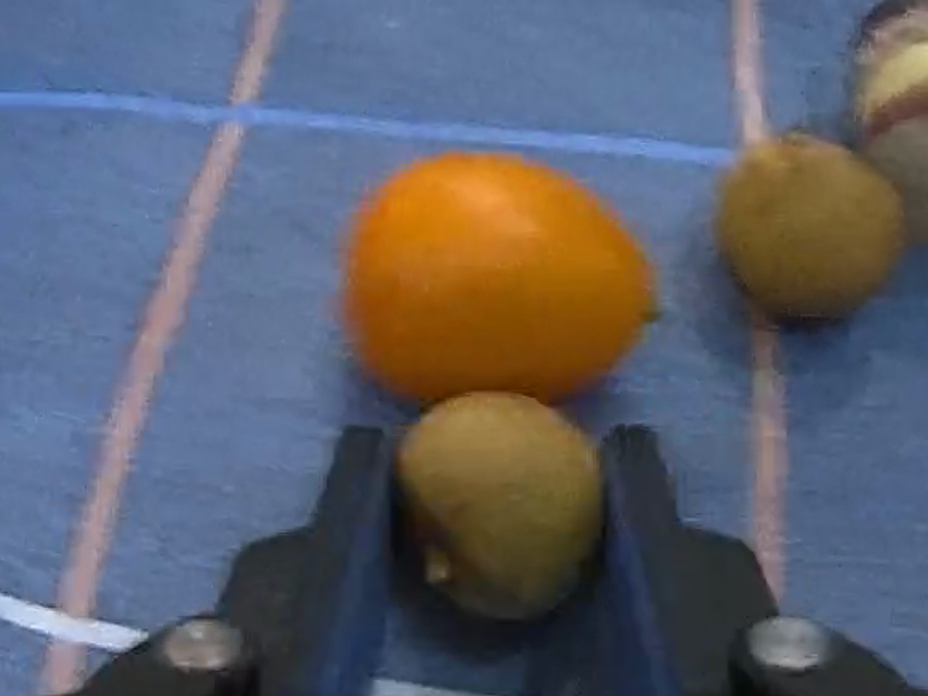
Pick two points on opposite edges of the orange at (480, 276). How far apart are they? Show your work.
Real span ≈ 3.9 cm
Endpoints: (343, 280), (650, 272)
Span in the image = sqrt((650 - 343)^2 + (280 - 272)^2) = 307 px
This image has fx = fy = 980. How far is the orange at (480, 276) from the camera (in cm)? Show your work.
Depth = focal length * real span / span in the image = 980 * 3.9 / 307 = 12.4 cm
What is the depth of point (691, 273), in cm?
14.9
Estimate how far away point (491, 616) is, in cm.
11.2
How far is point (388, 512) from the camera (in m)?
0.112
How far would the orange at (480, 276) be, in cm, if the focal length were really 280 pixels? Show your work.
Depth = focal length * real span / span in the image = 280 * 3.9 / 307 = 3.6 cm
